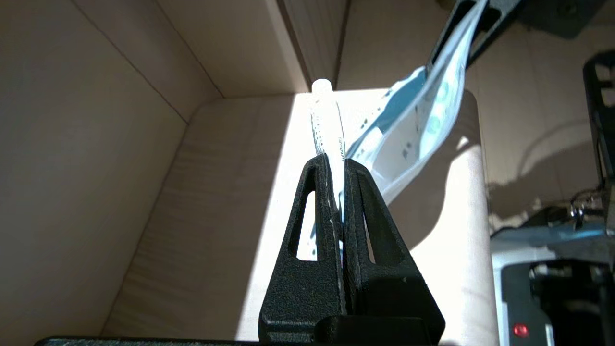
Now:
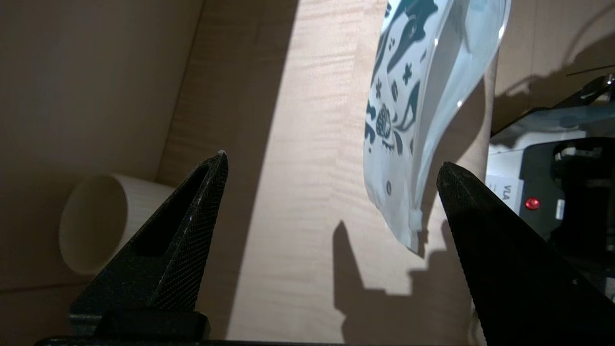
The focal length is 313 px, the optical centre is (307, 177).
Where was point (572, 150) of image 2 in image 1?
[545, 269]
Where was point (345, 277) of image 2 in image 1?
out of view
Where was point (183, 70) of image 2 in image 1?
[155, 198]
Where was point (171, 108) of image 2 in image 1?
[135, 242]
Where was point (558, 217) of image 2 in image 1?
[550, 345]
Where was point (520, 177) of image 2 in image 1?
[502, 299]
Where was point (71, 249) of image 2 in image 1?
out of view
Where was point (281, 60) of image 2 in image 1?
[265, 196]
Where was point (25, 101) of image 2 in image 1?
out of view
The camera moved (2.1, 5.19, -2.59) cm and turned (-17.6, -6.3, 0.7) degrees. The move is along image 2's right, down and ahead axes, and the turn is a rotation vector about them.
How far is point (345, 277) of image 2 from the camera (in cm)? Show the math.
Match in image 1: out of view, so can't triangulate
Depth ≈ 28.2 cm
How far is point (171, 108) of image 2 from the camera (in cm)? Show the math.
Match in image 1: (135, 242)
Lens distortion: small
With the camera's turn undone = (135, 242) rotated by (17.6, 6.3, -0.7) degrees = (180, 146)
Disparity in y = 146 - 108 = 38 px
Pixels from centre = 146 - 177 = -31 px
Depth = (focal length * move down - pixels from centre * move ahead) / disparity = (313 * 5.19 - (-31) * (-2.59)) / 38 = (1624.47 - 80.29) / 38 = 1544.18 / 38 = 40.6 cm
